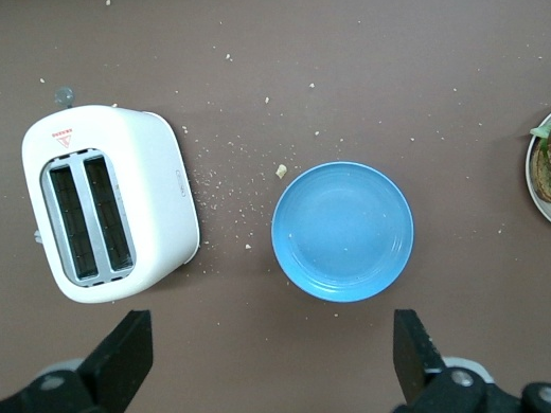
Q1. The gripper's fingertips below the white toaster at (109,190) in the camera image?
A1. Yes.

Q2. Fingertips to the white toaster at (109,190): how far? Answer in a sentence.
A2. The white toaster at (109,190) lies roughly 36.5 centimetres from the fingertips.

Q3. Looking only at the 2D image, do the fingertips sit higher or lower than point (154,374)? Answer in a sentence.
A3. The fingertips are higher in the 2D image.

